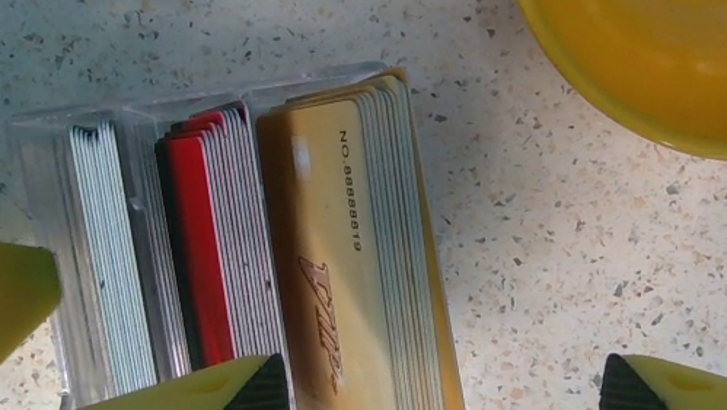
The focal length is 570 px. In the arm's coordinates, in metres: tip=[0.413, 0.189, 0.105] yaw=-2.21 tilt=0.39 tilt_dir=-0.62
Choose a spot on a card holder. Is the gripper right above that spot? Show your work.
Card holder: pixel (158, 215)
Where the gripper would land: (445, 334)
Error right in the image ≈ -0.071 m
Error up in the image ≈ 0.021 m
Image right, in the arm's axes = (cos(yaw), sin(yaw)) = (cos(-2.21), sin(-2.21)) = (-0.597, -0.803)
Image up, in the arm's axes = (-sin(yaw), cos(yaw)) = (0.803, -0.597)
Move = error right · image right + error up · image up = -0.071 · (-0.597, -0.803) + 0.021 · (0.803, -0.597) = (0.059, 0.044) m
Goal = tip + move = (0.413, 0.189) + (0.059, 0.044) = (0.472, 0.233) m
Distance to move = √(0.059² + 0.044²) = 0.074 m
Lined up (within 0.02 m)? 0.074 ≥ 0.02, so no
